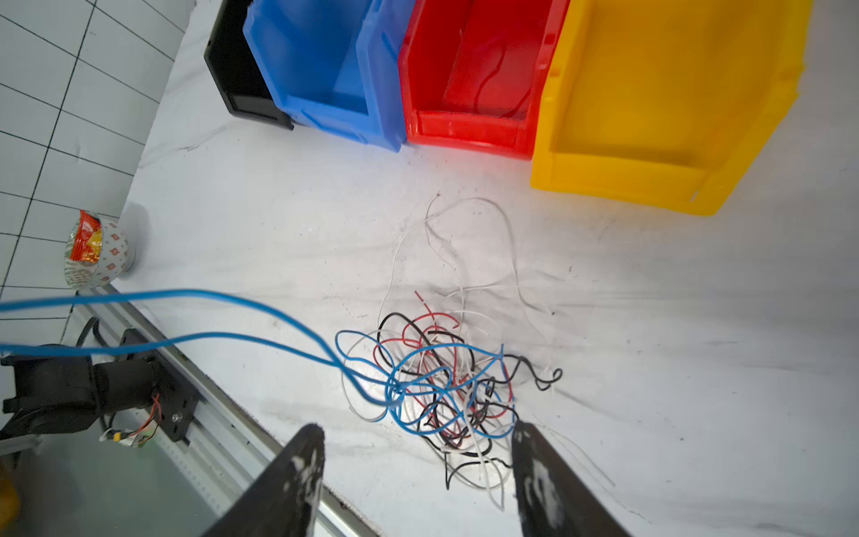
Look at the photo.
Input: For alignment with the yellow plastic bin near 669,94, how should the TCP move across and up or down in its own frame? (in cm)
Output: right by 19.9 and up by 9.8
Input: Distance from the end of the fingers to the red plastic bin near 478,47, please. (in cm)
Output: 34.4
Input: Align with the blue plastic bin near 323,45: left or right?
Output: left
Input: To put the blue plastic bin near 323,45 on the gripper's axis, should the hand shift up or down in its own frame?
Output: up
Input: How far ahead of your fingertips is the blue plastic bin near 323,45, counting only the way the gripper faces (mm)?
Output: 353
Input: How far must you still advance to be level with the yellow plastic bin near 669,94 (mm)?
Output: 211
